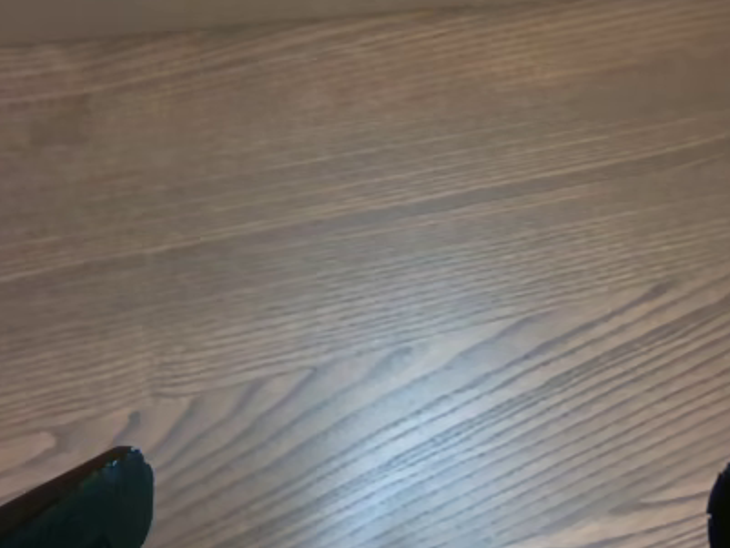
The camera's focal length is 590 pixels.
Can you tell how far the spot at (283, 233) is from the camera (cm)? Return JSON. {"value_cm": 37}
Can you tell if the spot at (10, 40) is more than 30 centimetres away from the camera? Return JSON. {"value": true}
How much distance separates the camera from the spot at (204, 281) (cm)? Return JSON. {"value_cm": 35}
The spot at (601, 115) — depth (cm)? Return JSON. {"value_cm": 43}
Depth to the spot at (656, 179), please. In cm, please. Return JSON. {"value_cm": 41}
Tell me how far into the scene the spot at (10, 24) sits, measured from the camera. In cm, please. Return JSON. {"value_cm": 39}
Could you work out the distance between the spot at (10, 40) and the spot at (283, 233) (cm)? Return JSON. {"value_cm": 22}
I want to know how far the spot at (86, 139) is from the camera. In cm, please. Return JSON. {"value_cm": 39}
